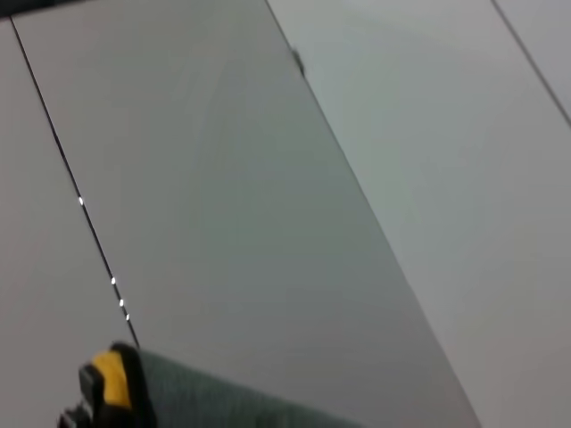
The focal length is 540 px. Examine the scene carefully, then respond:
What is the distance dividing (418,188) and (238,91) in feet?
1.071

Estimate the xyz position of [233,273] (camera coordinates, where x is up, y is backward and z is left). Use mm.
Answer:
(-81, -750, 81)

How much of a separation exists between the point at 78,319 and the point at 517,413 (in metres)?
0.563

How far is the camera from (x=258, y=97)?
0.849 metres

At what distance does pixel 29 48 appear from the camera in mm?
807

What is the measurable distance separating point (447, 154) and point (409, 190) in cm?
10.6

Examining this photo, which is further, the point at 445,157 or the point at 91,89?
the point at 91,89

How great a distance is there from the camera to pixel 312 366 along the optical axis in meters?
0.728

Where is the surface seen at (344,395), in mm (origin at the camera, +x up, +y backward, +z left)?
(-241, -725, -71)

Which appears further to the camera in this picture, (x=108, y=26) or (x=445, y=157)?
(x=108, y=26)

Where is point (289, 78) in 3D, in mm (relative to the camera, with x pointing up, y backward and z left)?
(220, -871, 3)

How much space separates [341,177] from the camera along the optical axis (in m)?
0.830

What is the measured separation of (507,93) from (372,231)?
33.2cm

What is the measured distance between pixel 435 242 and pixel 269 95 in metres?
0.348

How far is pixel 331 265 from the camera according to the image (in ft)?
2.555

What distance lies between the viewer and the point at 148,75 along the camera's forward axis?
0.827m

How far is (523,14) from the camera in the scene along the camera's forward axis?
47.6cm

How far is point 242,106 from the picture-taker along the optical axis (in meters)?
0.839

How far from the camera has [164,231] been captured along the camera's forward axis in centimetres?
75.2

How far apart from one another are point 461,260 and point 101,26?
25.04 inches
